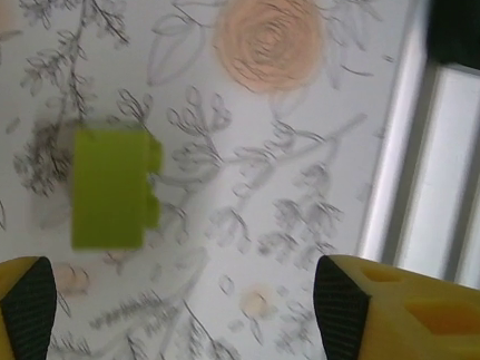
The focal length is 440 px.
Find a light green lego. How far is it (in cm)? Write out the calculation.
Position in the image: (111, 187)
Edge pixels: (115, 250), (118, 127)
Size in the image = sqrt((118 - 115)^2 + (250 - 127)^2) = 123 px
Actual size: about 3.2 cm
Depth = focal length * actual size / size in the image = 440 * 3.2 / 123 = 11.4 cm
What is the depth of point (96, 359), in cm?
14.8
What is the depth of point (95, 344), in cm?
14.8
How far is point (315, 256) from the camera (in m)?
0.160
